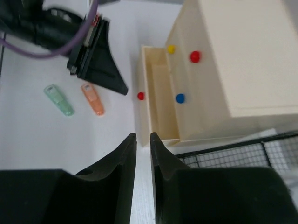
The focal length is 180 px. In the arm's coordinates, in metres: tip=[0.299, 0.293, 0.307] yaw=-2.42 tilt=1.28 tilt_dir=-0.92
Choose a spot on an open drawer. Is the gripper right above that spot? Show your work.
Open drawer: at (158, 93)
Going straight down, the gripper lands at: (116, 171)
Gap right in the image ≈ 0.095 m
Gap up in the image ≈ 0.192 m
Image right, in the arm's axes = (cos(yaw), sin(yaw)) = (cos(-2.42), sin(-2.42)) = (-0.751, -0.661)
Image up, in the arm's axes = (-sin(yaw), cos(yaw)) = (0.661, -0.751)
Move = gap right × image right + gap up × image up = 0.095 × (-0.751, -0.661) + 0.192 × (0.661, -0.751) = (0.056, -0.207) m
New position = tip + move = (0.299, 0.293) + (0.056, -0.207) = (0.355, 0.086) m
Length of the move = √(0.056² + (-0.207)²) = 0.214 m
Lined up (within 0.02 m)? 0.214 ≥ 0.02, so no
